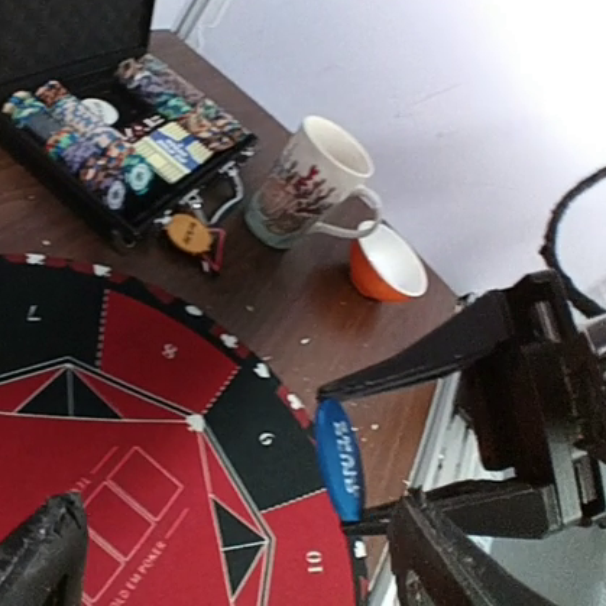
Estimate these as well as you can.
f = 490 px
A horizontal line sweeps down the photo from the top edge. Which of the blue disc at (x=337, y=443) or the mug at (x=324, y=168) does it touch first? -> The mug.
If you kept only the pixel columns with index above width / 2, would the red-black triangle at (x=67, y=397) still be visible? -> No.
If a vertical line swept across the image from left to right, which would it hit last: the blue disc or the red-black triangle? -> The blue disc.
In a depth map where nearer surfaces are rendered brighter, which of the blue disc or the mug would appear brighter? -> The blue disc.
